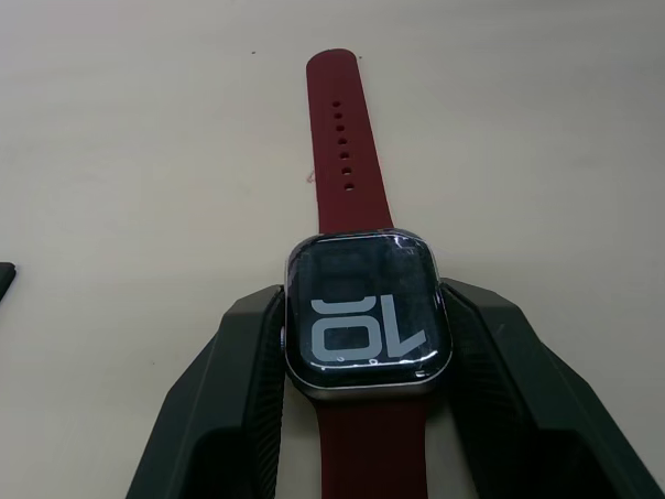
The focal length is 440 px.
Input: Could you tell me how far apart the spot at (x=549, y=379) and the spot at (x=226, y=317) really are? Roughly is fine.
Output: 0.06 m
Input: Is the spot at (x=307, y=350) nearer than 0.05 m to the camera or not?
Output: no
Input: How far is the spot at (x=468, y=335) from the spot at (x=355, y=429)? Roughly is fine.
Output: 0.03 m
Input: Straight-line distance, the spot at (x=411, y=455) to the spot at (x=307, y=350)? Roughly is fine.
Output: 0.03 m
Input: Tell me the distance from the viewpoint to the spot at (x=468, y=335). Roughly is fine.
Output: 0.08 m
